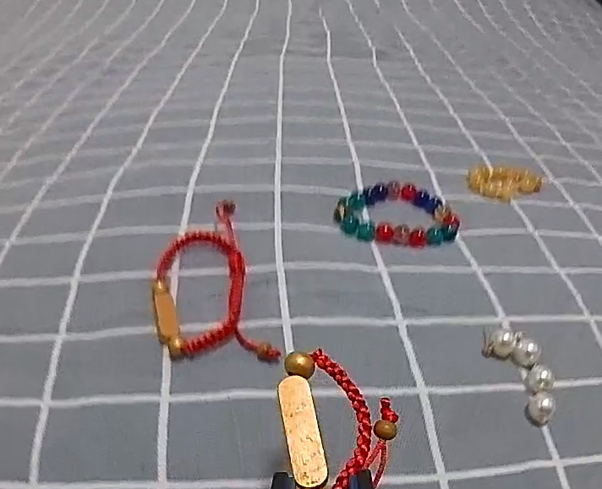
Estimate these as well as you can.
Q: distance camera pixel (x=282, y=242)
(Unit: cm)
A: About 27 centimeters
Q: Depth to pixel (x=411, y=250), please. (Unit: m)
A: About 0.27 meters
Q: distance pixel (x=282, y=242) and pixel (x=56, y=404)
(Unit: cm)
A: About 14 centimeters
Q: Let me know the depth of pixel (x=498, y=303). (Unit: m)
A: About 0.24 meters
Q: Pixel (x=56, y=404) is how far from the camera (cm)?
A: About 18 centimeters
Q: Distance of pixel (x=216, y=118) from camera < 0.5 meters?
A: Yes
